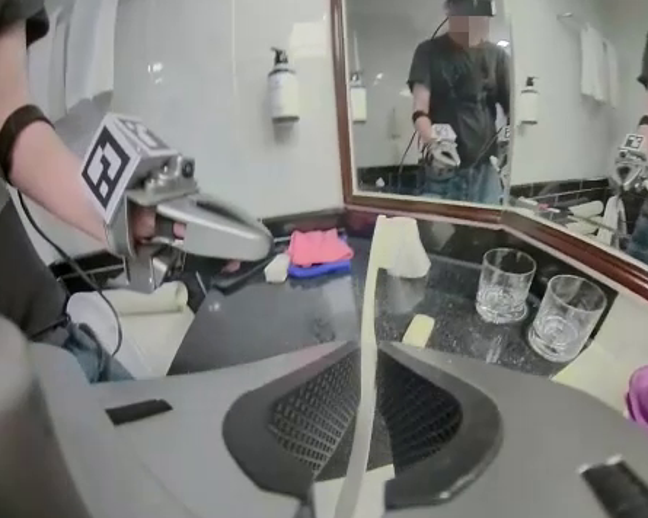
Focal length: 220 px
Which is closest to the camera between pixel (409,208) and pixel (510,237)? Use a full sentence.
In this photo, of pixel (409,208) and pixel (510,237), the one closer to the camera is pixel (510,237).
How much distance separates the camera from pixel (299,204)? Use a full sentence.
Along the camera's viewing axis, pixel (299,204) is 58.1 centimetres out.
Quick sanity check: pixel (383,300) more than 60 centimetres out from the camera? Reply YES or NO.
NO
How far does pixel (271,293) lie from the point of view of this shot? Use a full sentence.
Pixel (271,293) lies at roughly 45.2 centimetres from the camera.
